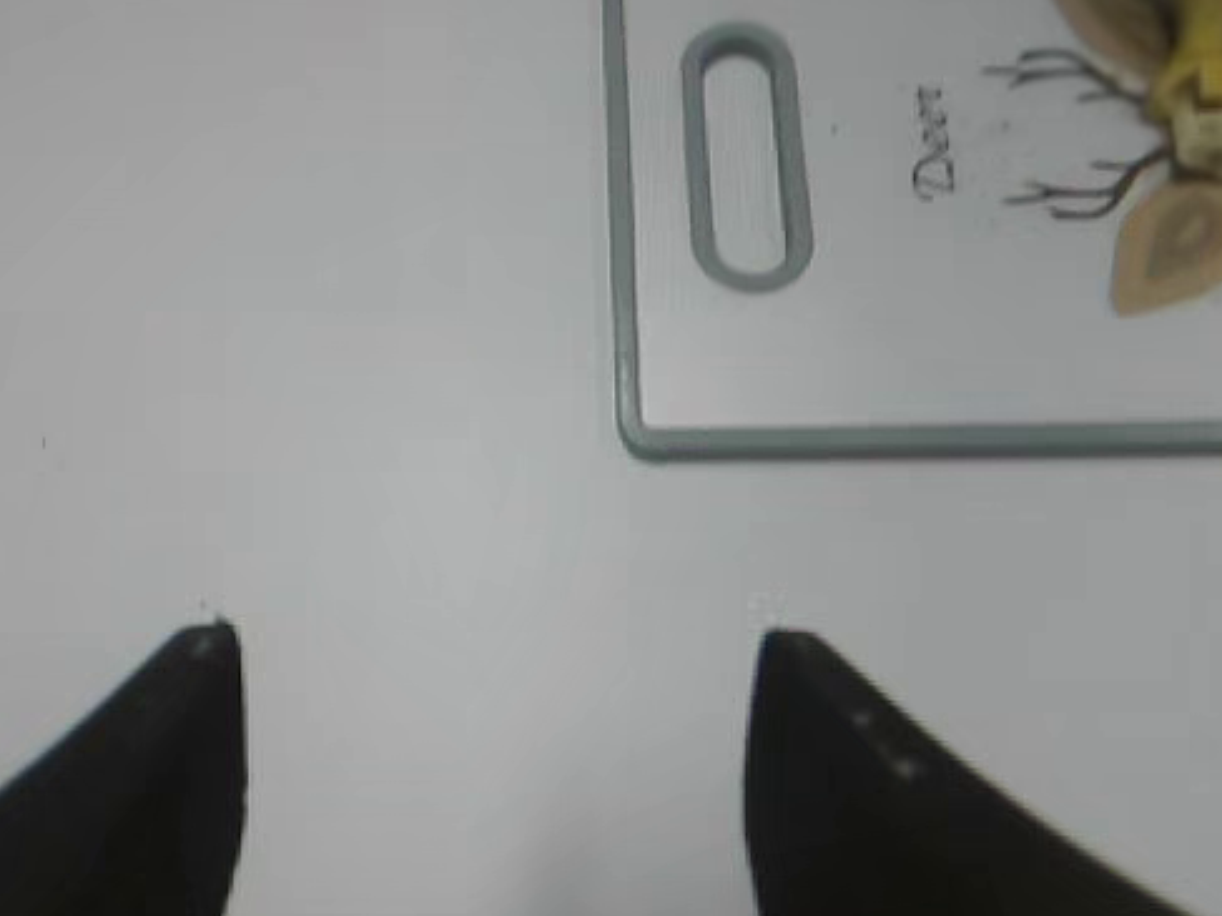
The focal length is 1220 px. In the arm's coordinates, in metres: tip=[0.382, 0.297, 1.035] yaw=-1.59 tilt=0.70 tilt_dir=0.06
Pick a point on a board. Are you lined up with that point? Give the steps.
Board: pixel (871, 309)
Going straight down, the gripper lands at: (536, 794)
Error right in the image ≈ 0.113 m
Error up in the image ≈ 0.157 m
Image right, in the arm's axes = (cos(yaw), sin(yaw)) = (cos(-1.59), sin(-1.59)) = (-0.019, -1.000)
Image up, in the arm's axes = (-sin(yaw), cos(yaw)) = (1.000, -0.019)
Move = error right × image right + error up × image up = 0.113 × (-0.019, -1.000) + 0.157 × (1.000, -0.019) = (0.155, -0.116) m
New position = tip + move = (0.382, 0.297) + (0.155, -0.116) = (0.537, 0.181) m
Distance to move = √(0.155² + (-0.116)²) = 0.194 m
Lined up (within 0.02 m)? 0.194 ≥ 0.02, so no
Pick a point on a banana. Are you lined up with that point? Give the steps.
Banana: pixel (1195, 46)
Going straight down, the gripper lands at: (536, 794)
Error right in the image ≈ 0.224 m
Error up in the image ≈ 0.245 m
Image right, in the arm's axes = (cos(yaw), sin(yaw)) = (cos(-1.59), sin(-1.59)) = (-0.019, -1.000)
Image up, in the arm's axes = (-sin(yaw), cos(yaw)) = (1.000, -0.019)
Move = error right × image right + error up × image up = 0.224 × (-0.019, -1.000) + 0.245 × (1.000, -0.019) = (0.241, -0.229) m
New position = tip + move = (0.382, 0.297) + (0.241, -0.229) = (0.623, 0.068) m
Distance to move = √(0.241² + (-0.229)²) = 0.332 m
Lined up (within 0.02 m)? 0.332 ≥ 0.02, so no
